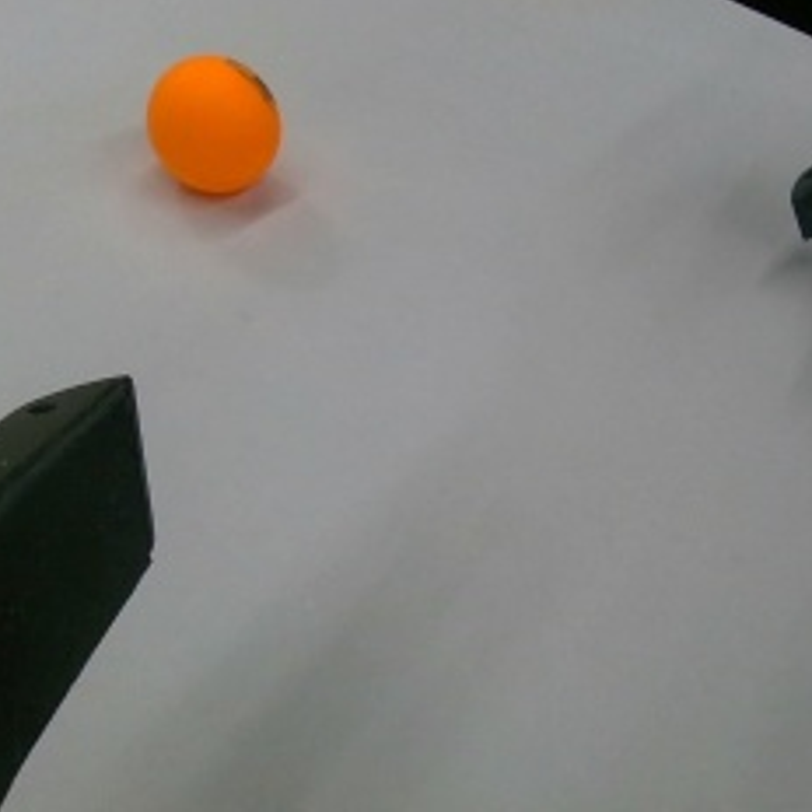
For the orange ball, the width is 1.5 inches.
